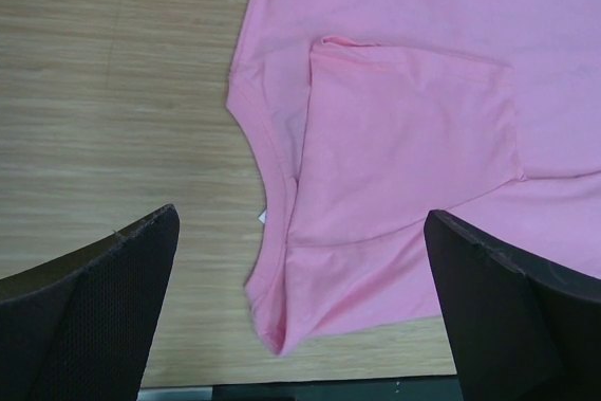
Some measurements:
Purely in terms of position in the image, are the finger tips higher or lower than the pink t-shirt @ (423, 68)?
lower
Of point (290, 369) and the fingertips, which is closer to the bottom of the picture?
point (290, 369)
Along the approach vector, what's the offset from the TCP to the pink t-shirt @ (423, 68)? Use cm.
~21.0 cm
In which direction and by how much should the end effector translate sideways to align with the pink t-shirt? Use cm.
right by 9.8 cm
